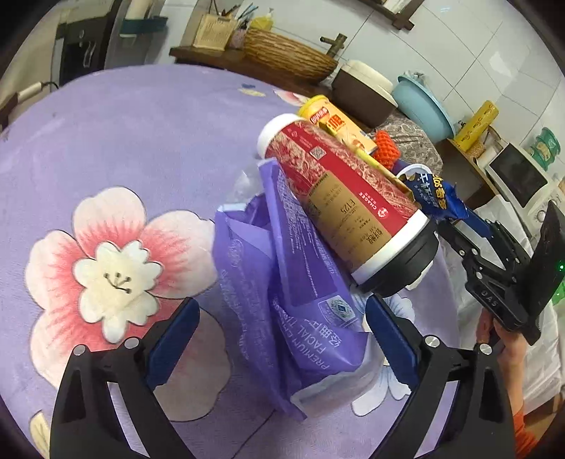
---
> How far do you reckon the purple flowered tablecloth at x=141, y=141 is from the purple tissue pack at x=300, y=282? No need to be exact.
19 cm
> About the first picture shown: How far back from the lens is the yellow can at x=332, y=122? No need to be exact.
25 cm
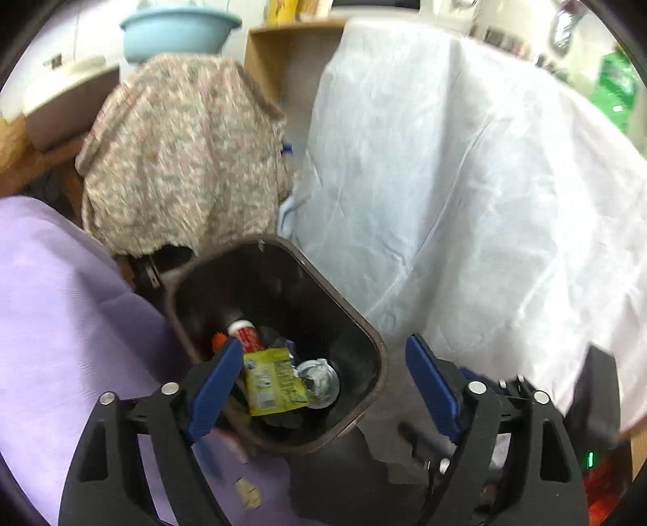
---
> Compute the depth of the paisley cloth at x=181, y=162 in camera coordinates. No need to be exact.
47 cm
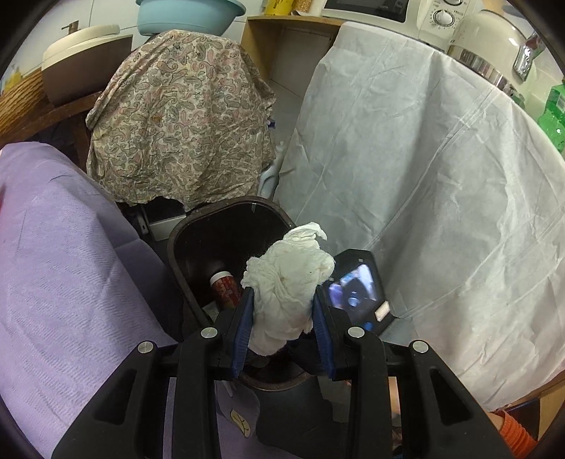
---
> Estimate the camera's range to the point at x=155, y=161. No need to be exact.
52 cm
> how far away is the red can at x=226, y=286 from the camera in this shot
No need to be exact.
48 cm
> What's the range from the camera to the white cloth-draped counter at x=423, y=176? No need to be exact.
26 cm
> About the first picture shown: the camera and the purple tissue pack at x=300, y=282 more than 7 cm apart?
yep
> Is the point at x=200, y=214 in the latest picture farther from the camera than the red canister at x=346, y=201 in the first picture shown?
yep
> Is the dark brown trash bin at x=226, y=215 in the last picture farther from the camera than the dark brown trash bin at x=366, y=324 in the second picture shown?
yep
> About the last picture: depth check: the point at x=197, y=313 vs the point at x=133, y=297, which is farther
the point at x=197, y=313
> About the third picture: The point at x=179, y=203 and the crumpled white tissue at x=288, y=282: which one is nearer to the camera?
the crumpled white tissue at x=288, y=282
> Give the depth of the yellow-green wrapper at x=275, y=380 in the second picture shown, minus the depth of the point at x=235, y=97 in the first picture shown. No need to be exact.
13 cm
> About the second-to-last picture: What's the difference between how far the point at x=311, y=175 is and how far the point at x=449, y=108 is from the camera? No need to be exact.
23 cm
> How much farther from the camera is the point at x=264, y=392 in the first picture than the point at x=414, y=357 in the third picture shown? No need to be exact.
5 cm
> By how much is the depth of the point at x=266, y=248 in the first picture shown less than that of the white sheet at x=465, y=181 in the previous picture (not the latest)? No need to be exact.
13 cm
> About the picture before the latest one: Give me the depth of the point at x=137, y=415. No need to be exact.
6 cm
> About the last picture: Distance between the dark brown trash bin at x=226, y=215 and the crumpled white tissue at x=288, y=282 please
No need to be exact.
29 cm
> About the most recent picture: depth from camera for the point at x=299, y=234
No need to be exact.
14 cm
